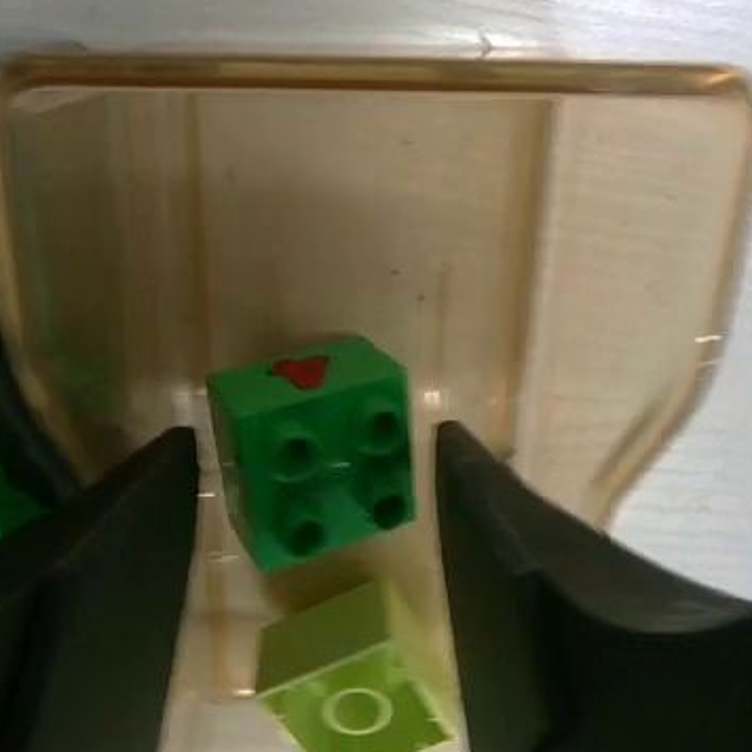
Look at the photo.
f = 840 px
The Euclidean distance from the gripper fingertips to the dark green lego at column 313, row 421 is 1.3 centimetres.
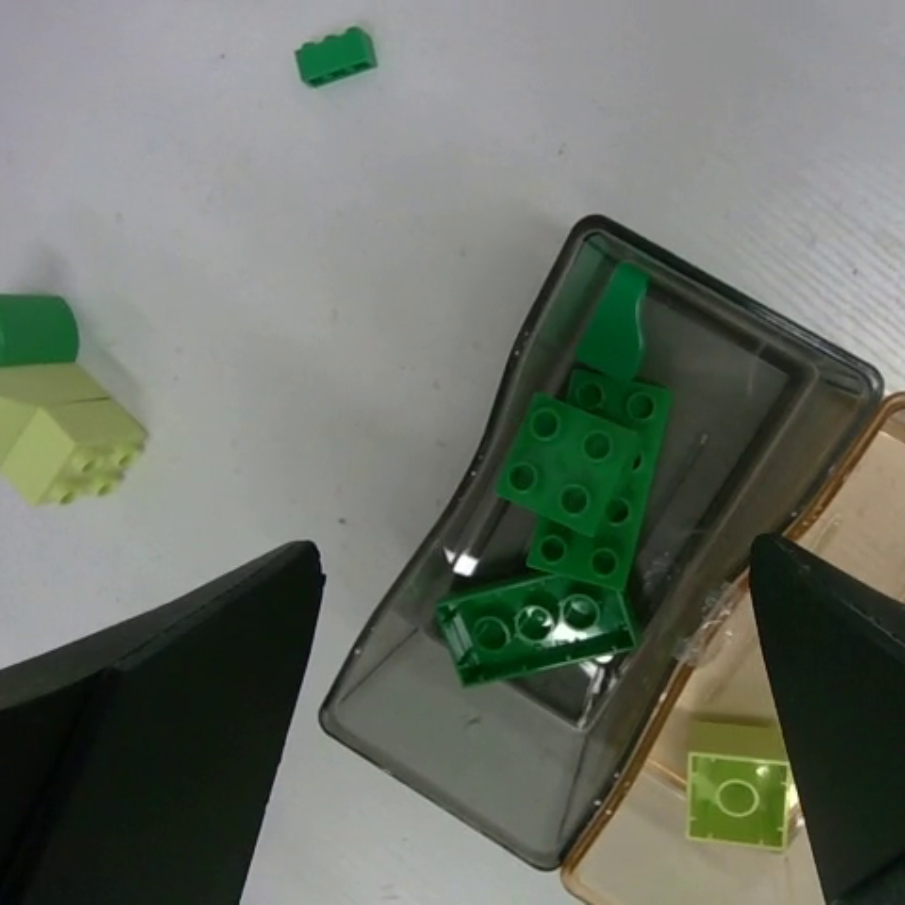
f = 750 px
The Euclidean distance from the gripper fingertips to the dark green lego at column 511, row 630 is 10.9 centimetres.
